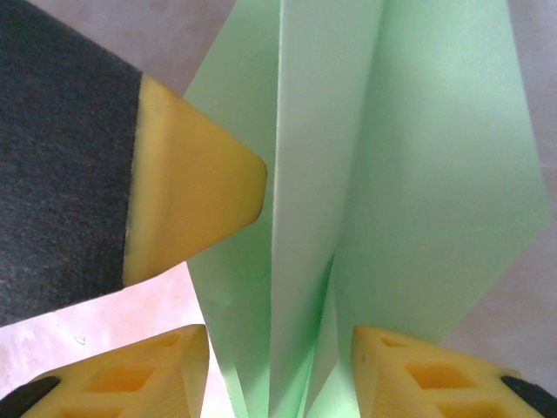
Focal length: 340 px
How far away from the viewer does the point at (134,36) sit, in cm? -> 13.9 cm.
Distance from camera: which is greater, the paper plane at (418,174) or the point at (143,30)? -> The point at (143,30).
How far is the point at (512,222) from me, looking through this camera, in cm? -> 9.0 cm.
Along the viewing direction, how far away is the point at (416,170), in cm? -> 9.7 cm.
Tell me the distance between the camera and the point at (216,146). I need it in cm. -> 6.6 cm.
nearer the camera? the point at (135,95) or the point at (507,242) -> The point at (135,95).
